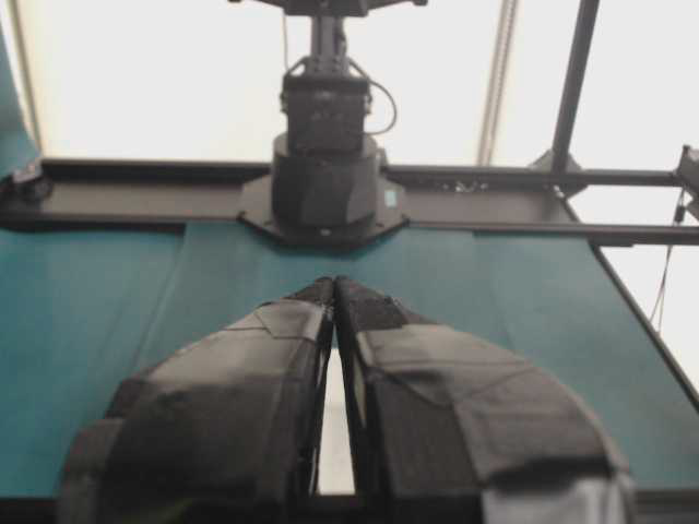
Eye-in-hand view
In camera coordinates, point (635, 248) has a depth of 0.8 m.
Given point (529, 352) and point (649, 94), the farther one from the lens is point (649, 94).
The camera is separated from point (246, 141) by 1.4 m.
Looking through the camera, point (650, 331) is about 0.6 m away.
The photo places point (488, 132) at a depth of 1.3 m.
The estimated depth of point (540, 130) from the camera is 1.3 m.
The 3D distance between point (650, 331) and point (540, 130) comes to 0.8 m.
